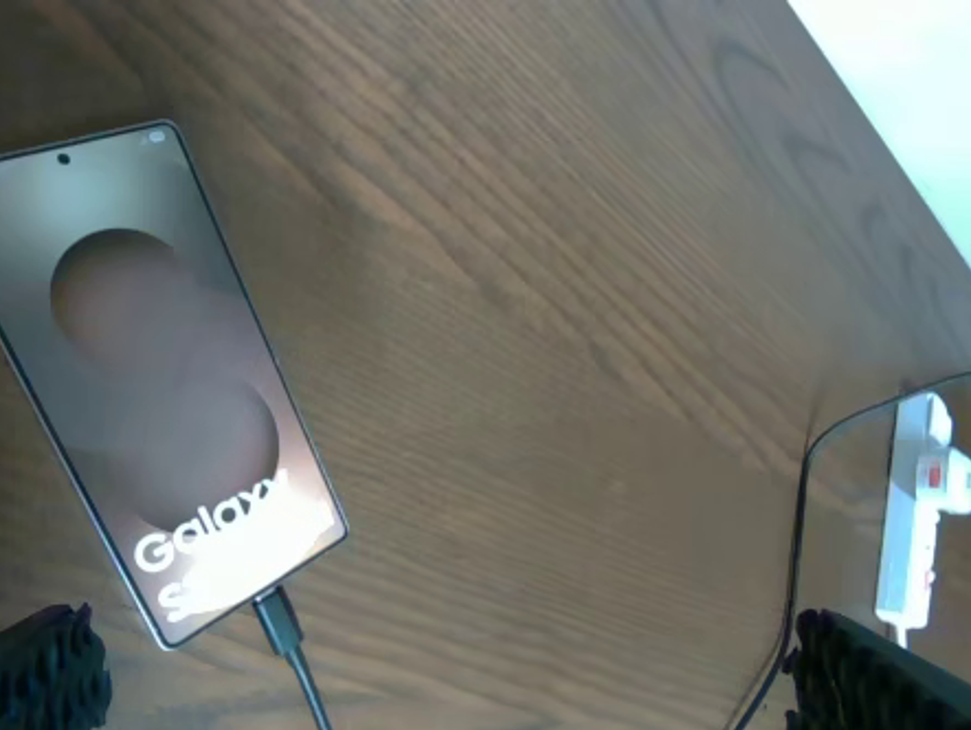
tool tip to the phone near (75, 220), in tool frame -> left: 5 inches, up: 1 inch and forward: 6 inches
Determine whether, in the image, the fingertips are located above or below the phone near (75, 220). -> below
